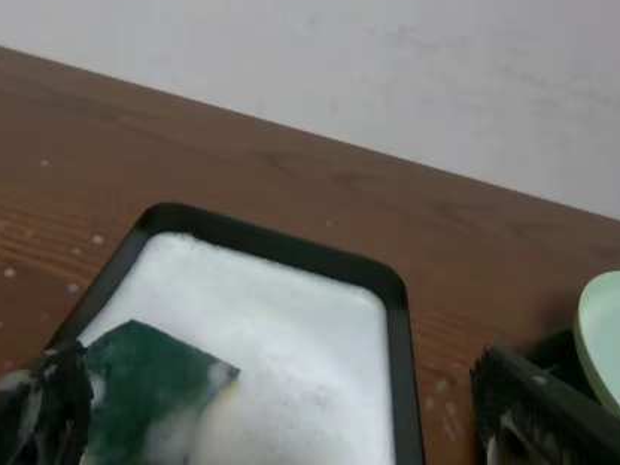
The green sponge located at 157,380 is on the left or the right of the end effector?
left

gripper pushed 8 cm where it points... still short of the green sponge located at 157,380? Answer yes or no.
yes

